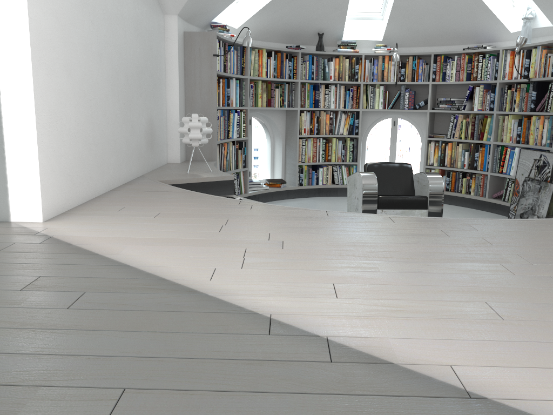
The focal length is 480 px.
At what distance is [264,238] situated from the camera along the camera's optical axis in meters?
2.22

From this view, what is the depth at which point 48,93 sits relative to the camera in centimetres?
248

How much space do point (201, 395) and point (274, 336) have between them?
31 centimetres

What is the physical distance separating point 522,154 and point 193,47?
396 cm

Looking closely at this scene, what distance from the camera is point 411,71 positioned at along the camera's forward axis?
6667 millimetres

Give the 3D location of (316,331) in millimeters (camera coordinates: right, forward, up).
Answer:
(108, 1303, -377)

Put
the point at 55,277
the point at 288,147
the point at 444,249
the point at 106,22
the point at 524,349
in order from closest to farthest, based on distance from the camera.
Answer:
the point at 524,349 → the point at 55,277 → the point at 444,249 → the point at 106,22 → the point at 288,147

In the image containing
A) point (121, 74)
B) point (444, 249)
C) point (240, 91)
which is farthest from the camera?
point (240, 91)

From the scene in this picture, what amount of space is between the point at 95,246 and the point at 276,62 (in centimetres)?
484

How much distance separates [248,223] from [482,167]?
4719 mm

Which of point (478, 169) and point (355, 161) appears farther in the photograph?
point (355, 161)

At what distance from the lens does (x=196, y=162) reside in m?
5.06

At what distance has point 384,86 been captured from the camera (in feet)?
22.5

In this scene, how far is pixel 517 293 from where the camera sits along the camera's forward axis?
1.60 metres

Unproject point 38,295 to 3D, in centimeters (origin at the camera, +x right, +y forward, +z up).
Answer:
(-75, 152, -32)

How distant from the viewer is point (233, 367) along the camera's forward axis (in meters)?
1.12

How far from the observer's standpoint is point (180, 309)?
143cm

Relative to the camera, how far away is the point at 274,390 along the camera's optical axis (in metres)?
1.03

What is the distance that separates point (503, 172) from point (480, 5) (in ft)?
6.73

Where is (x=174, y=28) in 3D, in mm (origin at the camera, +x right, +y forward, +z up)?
(-1015, 4771, 1636)

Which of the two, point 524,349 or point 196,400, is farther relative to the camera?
point 524,349

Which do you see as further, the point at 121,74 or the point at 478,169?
the point at 478,169

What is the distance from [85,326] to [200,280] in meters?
0.45
